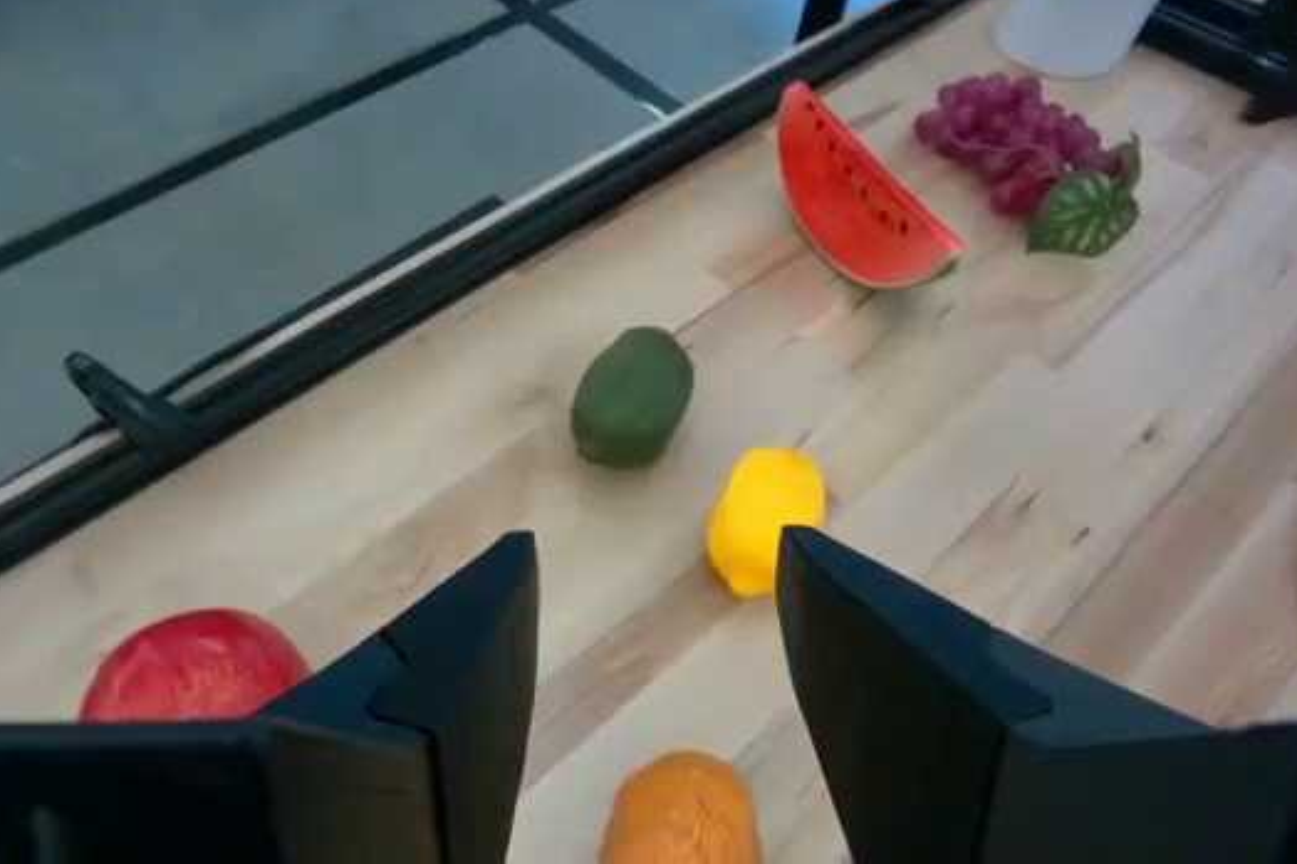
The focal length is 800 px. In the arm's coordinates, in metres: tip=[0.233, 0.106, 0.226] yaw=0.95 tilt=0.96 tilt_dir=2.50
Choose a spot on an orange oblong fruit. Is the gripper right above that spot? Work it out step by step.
Orange oblong fruit: pixel (681, 823)
Spot straight below the gripper: (588, 834)
Offset right in the image ~ 0.028 m
Offset up in the image ~ -0.003 m
Image right, in the arm's axes = (cos(yaw), sin(yaw)) = (cos(0.95), sin(0.95)) = (0.582, 0.813)
Image up, in the arm's axes = (-sin(yaw), cos(yaw)) = (-0.813, 0.582)
Move = offset right * image right + offset up * image up = 0.028 * (0.582, 0.813) + (-0.003) * (-0.813, 0.582) = (0.019, 0.021) m
New position = tip + move = (0.233, 0.106) + (0.019, 0.021) = (0.252, 0.127) m
Length of the move = sqrt(0.019**2 + 0.021**2) = 0.028 m
Lined up (within 0.02 m)? 0.028 >= 0.02, so no
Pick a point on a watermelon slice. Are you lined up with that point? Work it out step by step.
Watermelon slice: pixel (867, 224)
Spot straight below the gripper: (588, 834)
Offset right in the image ~ 0.149 m
Offset up in the image ~ 0.291 m
Image right, in the arm's axes = (cos(yaw), sin(yaw)) = (cos(0.95), sin(0.95)) = (0.582, 0.813)
Image up, in the arm's axes = (-sin(yaw), cos(yaw)) = (-0.813, 0.582)
Move = offset right * image right + offset up * image up = 0.149 * (0.582, 0.813) + 0.291 * (-0.813, 0.582) = (-0.150, 0.290) m
New position = tip + move = (0.233, 0.106) + (-0.150, 0.290) = (0.083, 0.396) m
Length of the move = sqrt((-0.150)**2 + 0.290**2) = 0.326 m
Lined up (within 0.02 m)? 0.326 >= 0.02, so no
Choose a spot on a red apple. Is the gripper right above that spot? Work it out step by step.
Red apple: pixel (204, 667)
Spot straight below the gripper: (588, 834)
Offset right in the image ~ -0.134 m
Offset up in the image ~ 0.041 m
Image right, in the arm's axes = (cos(yaw), sin(yaw)) = (cos(0.95), sin(0.95)) = (0.582, 0.813)
Image up, in the arm's axes = (-sin(yaw), cos(yaw)) = (-0.813, 0.582)
Move = offset right * image right + offset up * image up = -0.134 * (0.582, 0.813) + 0.041 * (-0.813, 0.582) = (-0.111, -0.085) m
New position = tip + move = (0.233, 0.106) + (-0.111, -0.085) = (0.122, 0.021) m
Length of the move = sqrt((-0.111)**2 + (-0.085)**2) = 0.140 m
Lined up (within 0.02 m)? 0.140 >= 0.02, so no
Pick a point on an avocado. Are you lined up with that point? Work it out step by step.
Avocado: pixel (637, 384)
Spot straight below the gripper: (588, 834)
Offset right in the image ~ 0.020 m
Offset up in the image ~ 0.179 m
Image right, in the arm's axes = (cos(yaw), sin(yaw)) = (cos(0.95), sin(0.95)) = (0.582, 0.813)
Image up, in the arm's axes = (-sin(yaw), cos(yaw)) = (-0.813, 0.582)
Move = offset right * image right + offset up * image up = 0.020 * (0.582, 0.813) + 0.179 * (-0.813, 0.582) = (-0.134, 0.120) m
New position = tip + move = (0.233, 0.106) + (-0.134, 0.120) = (0.099, 0.226) m
Length of the move = sqrt((-0.134)**2 + 0.120**2) = 0.180 m
Lined up (within 0.02 m)? 0.180 >= 0.02, so no
